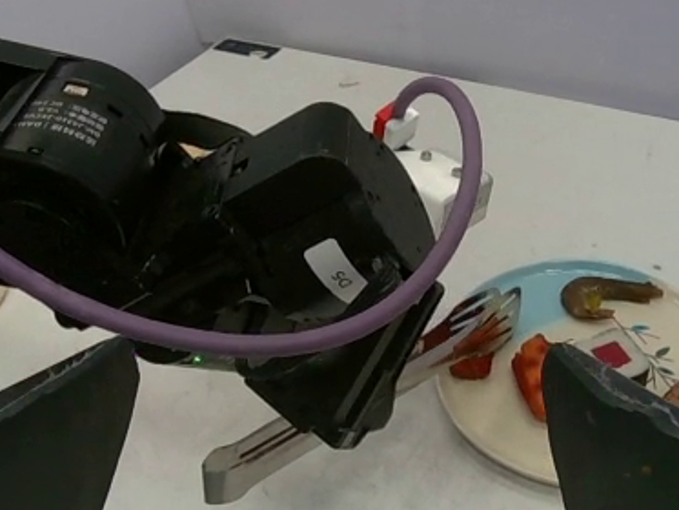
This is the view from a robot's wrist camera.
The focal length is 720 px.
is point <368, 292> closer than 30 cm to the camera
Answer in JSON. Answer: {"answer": true}
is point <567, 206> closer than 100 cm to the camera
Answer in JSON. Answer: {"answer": true}
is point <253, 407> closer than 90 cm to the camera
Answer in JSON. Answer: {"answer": true}
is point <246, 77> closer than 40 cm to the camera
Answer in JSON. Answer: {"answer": false}
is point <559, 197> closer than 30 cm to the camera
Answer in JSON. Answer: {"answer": false}
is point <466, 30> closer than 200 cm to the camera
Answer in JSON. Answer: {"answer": true}
